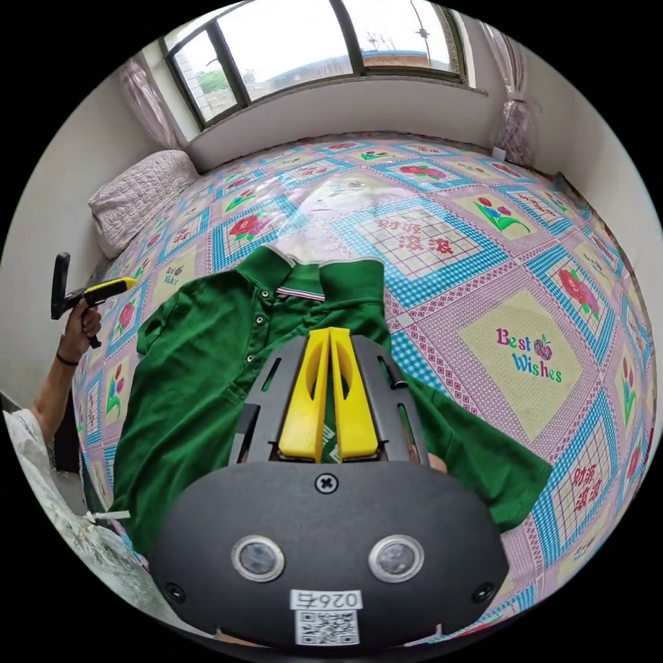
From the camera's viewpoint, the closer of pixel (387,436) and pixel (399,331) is pixel (387,436).
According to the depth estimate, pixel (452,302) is 0.23 m from the camera.
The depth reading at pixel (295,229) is 0.36 m.
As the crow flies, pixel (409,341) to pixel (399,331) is 0.02 m.
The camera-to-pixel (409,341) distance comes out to 0.22 m.
